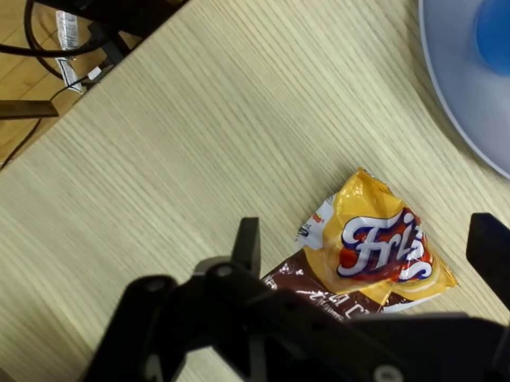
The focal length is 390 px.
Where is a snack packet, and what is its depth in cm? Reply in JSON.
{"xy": [364, 268], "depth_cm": 23.1}
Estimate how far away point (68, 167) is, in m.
0.265
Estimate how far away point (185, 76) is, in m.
0.252
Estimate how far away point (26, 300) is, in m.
0.285
